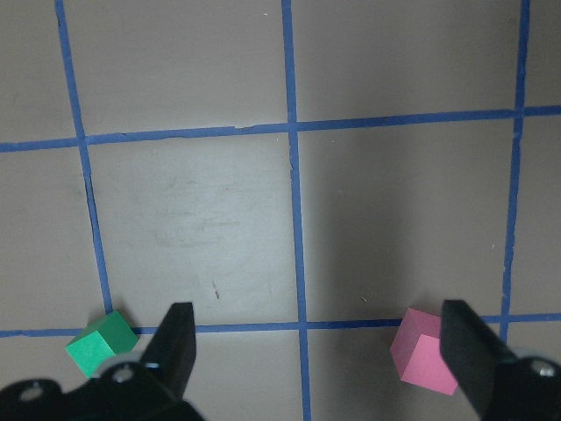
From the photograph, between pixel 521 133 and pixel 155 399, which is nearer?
pixel 155 399

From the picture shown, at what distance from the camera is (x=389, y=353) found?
1.637ft

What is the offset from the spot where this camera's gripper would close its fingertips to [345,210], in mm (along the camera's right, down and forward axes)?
(54, -38, 303)

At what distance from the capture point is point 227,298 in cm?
49.4

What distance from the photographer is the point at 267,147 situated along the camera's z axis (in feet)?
1.48

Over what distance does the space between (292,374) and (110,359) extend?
213mm

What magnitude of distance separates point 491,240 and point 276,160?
25.8 centimetres

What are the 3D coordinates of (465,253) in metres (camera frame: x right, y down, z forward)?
(0.202, 0.050, 0.467)

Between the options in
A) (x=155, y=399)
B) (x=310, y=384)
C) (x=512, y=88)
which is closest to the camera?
(x=155, y=399)

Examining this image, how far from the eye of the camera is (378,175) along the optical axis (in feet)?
1.48

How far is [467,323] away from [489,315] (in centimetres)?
41.2

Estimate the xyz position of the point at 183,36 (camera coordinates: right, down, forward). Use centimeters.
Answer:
(-10.9, -18.1, 43.0)

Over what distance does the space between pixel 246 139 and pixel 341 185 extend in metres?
0.12

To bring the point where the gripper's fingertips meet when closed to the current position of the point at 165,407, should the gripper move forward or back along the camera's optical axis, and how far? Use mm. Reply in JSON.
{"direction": "back", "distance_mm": 79}

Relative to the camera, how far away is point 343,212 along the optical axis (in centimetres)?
46.3

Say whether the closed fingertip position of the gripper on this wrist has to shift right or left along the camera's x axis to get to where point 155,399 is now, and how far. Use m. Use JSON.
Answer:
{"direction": "left", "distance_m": 0.039}

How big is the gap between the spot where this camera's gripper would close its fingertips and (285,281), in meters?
0.33

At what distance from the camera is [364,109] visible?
438 mm

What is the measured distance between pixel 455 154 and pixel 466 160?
0.56 inches

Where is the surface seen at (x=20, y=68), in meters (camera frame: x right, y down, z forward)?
(-0.291, -0.153, 0.445)

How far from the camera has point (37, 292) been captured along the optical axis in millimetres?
504

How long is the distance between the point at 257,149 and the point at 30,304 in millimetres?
346

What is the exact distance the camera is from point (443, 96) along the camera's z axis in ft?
1.41

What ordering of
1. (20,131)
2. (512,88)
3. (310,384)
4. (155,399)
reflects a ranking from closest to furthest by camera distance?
1. (155,399)
2. (512,88)
3. (20,131)
4. (310,384)

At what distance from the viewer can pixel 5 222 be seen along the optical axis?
1.591 ft

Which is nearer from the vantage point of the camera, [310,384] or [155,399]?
[155,399]

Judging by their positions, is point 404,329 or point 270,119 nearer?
point 270,119
